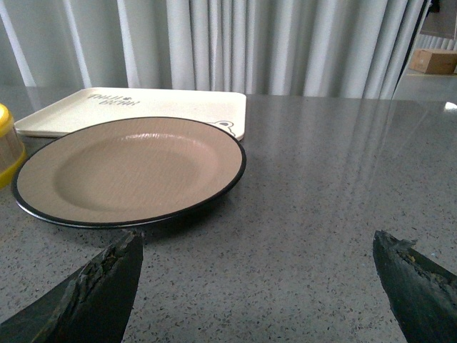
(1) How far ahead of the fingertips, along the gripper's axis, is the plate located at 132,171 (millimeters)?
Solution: 208
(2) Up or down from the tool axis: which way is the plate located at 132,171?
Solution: down
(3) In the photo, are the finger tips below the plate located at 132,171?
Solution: yes
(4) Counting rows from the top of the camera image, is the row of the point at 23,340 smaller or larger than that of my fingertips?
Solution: larger
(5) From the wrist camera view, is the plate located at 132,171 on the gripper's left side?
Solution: yes
